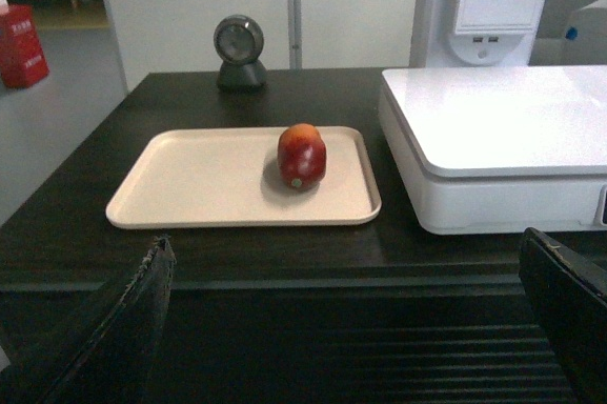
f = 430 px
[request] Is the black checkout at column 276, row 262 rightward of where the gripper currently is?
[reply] No.
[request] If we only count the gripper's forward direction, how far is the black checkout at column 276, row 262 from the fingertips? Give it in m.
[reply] 0.229 meters.
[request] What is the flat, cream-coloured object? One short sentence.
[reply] It is a shallow tray with rounded corners.
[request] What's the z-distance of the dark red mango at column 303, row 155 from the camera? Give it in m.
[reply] 0.487 meters.
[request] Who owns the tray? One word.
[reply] Unknown
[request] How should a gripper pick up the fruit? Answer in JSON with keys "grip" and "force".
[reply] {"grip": "close the jaws around opposite sides of the fruit", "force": "gentle, to avoid bruising it"}
